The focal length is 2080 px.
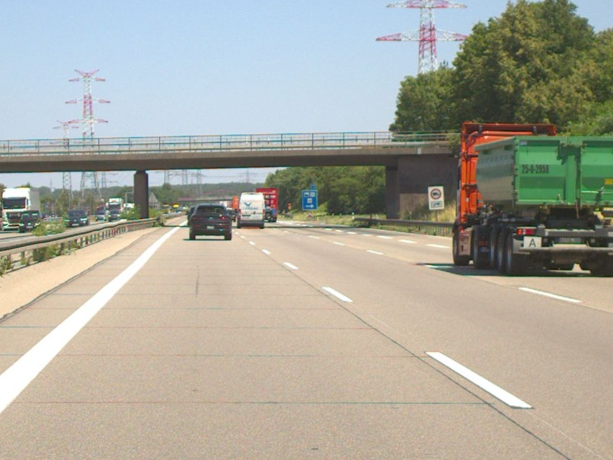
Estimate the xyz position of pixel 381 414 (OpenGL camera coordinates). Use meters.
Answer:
(0.55, -1.34, -15.24)

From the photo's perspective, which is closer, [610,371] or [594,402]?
[594,402]

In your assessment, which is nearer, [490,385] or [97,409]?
[97,409]

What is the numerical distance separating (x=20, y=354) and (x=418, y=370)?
4.06 meters

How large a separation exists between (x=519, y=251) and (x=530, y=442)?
35255 millimetres

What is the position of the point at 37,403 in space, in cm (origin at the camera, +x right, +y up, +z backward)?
(-207, -133, -1597)

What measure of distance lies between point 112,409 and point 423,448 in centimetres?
313

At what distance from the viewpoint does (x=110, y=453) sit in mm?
12725

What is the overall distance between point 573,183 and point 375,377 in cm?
2775

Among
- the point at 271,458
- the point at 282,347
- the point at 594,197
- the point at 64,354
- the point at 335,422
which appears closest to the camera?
the point at 271,458

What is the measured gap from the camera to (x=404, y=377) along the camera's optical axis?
18.5 m

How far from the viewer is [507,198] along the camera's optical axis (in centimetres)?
5299

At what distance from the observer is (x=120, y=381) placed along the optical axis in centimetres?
1783

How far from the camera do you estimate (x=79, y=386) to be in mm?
17357

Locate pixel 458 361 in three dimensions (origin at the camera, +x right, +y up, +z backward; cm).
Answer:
(148, -128, -2034)

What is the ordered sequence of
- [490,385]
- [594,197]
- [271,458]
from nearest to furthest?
[271,458] → [490,385] → [594,197]

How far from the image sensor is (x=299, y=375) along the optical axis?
62.0ft

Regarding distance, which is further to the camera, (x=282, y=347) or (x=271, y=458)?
(x=282, y=347)

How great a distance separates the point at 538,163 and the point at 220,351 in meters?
25.3

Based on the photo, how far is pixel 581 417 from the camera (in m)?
15.2

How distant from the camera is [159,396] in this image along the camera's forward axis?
1654cm

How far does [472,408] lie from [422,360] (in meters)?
4.71

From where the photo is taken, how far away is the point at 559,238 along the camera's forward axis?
4575 cm
